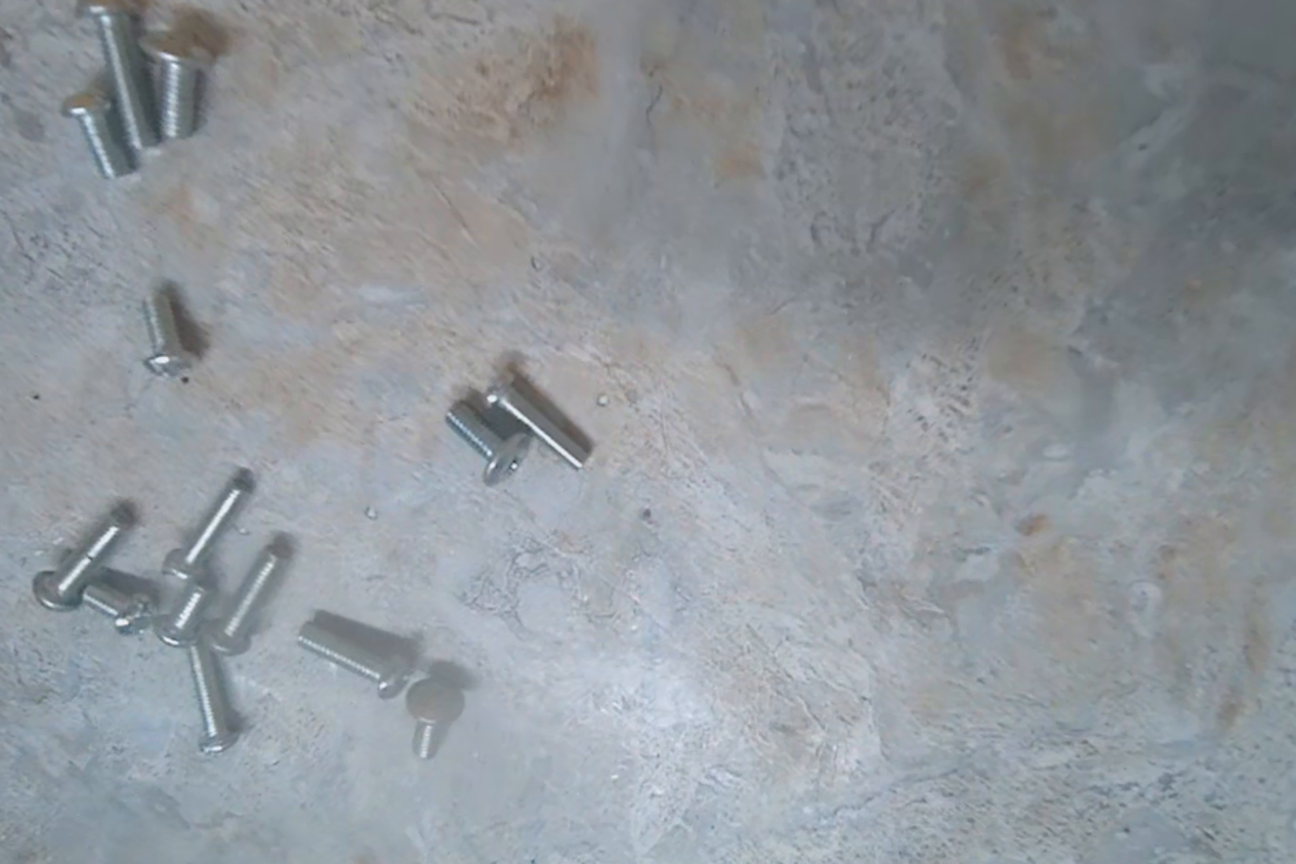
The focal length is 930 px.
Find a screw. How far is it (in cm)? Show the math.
Pixel: (59, 584)
Edges: (42, 604), (134, 521)
Apparent size = √((134 − 42)² + (604 − 521)²) = 124 px
Physical size ≈ 2.5 cm
Depth = focal length × physical size ÷ apparent size = 930 × 2.5 ÷ 124 = 18.8 cm
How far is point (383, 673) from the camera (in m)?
0.192
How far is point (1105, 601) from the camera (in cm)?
18.2
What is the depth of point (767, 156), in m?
0.165
